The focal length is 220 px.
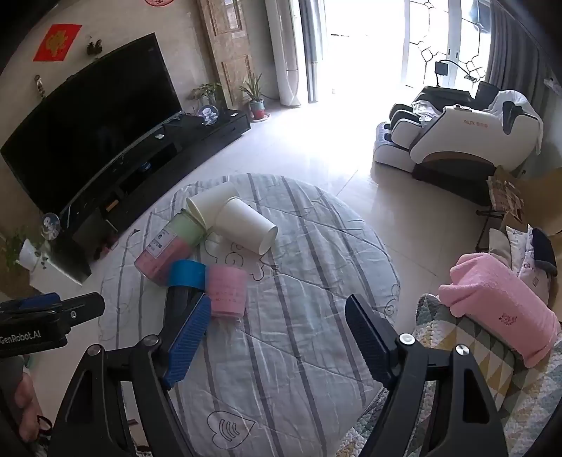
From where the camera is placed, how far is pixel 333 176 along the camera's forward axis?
59.52 inches

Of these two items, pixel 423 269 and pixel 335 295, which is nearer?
pixel 335 295

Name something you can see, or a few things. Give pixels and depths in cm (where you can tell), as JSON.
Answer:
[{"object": "pink towel", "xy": [499, 309]}, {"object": "massage chair", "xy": [457, 141]}, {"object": "striped quilted cloth", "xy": [299, 316], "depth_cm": 29.6}, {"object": "television", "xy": [91, 120]}]

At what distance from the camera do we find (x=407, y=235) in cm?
116.4

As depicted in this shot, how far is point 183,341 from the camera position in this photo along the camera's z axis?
0.080 m

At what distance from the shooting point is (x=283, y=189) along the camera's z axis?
439 mm

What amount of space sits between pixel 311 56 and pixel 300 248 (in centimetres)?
265.7

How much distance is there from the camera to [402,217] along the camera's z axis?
1245mm

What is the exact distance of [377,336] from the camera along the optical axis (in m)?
0.078

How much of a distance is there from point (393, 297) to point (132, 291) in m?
0.466

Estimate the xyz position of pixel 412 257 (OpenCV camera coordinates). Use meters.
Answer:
(0.789, 0.096, 1.082)

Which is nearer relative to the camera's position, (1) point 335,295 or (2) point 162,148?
(1) point 335,295

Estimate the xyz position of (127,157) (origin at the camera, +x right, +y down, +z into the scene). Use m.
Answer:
(-1.225, -0.683, 1.363)

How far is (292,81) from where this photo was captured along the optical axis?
6.700 ft

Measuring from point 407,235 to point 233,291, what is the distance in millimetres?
1245

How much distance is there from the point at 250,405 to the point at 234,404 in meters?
0.024

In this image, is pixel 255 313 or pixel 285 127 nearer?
pixel 255 313

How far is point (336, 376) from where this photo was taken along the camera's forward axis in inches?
9.52
